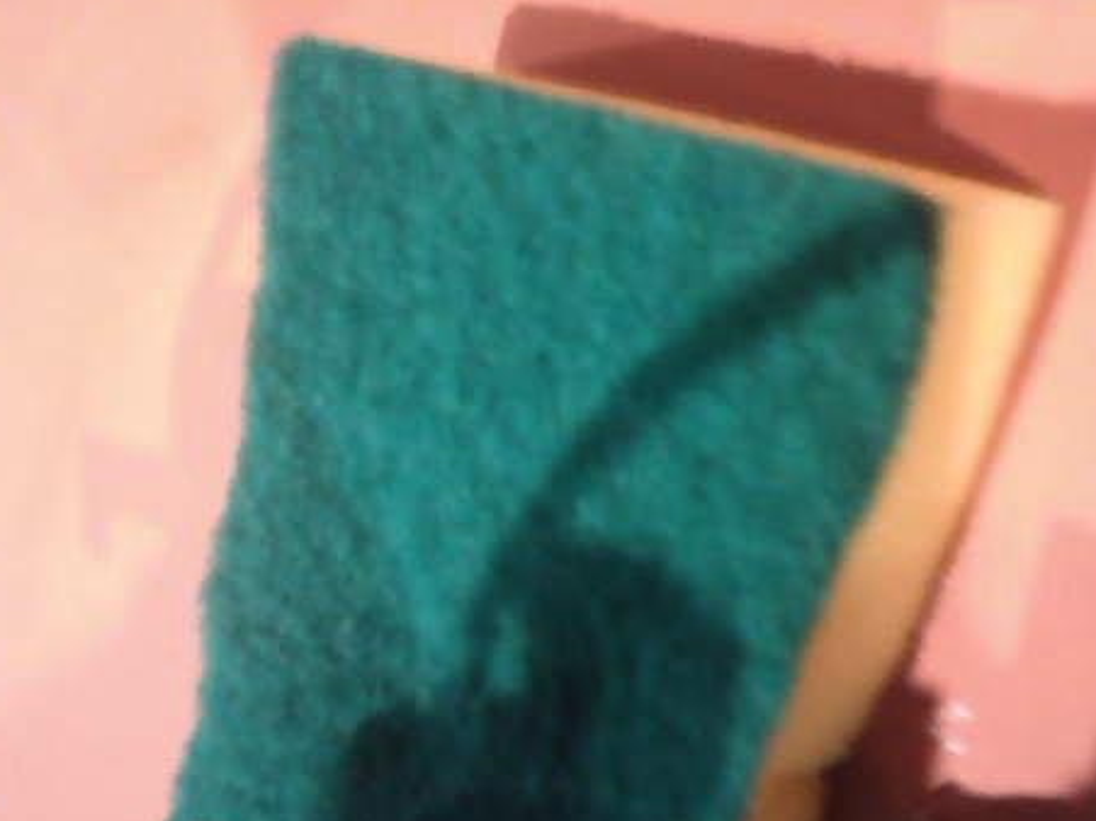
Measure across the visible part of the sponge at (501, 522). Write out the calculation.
Physical size ≈ 7.1 cm
Endpoints: (234, 484), (931, 585)
Size in the image = √((931 − 234)² + (585 − 484)²) = 704 px
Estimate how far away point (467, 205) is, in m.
0.10
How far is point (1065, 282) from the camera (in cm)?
9.7
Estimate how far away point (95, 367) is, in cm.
17.7
